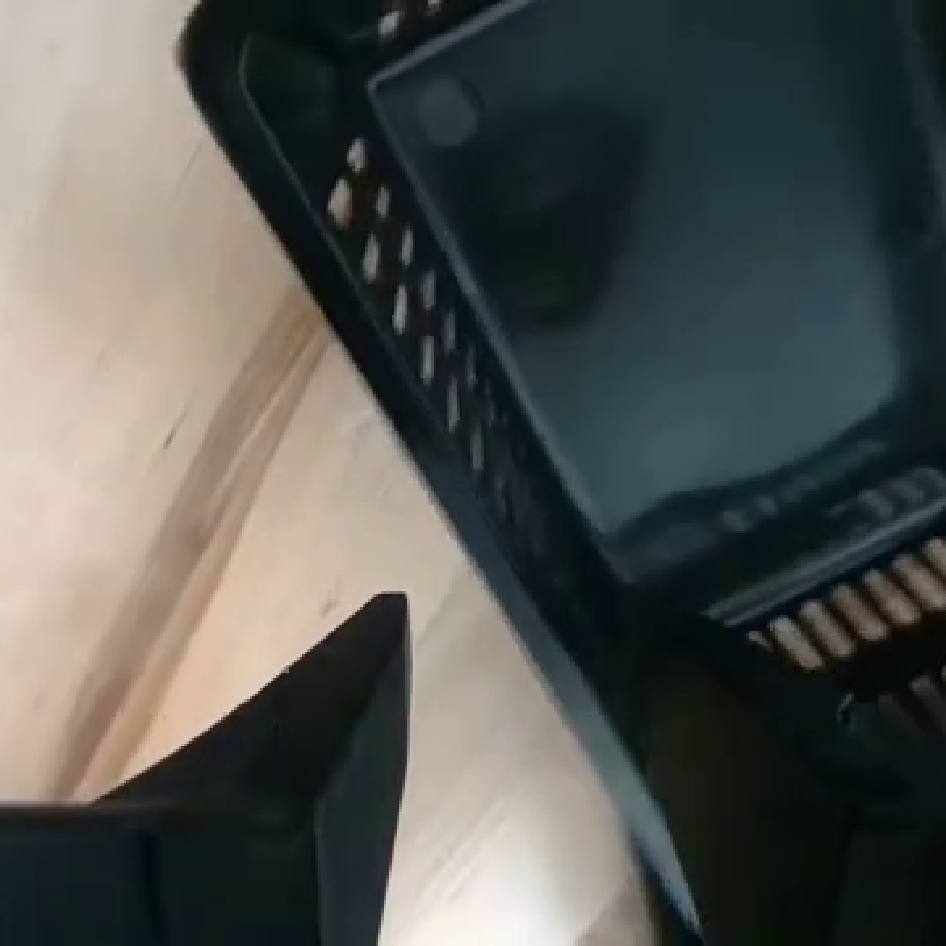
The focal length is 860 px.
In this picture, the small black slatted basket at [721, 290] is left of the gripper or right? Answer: right
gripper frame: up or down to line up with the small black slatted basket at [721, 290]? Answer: up
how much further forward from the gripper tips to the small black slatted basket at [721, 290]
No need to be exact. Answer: 6 cm
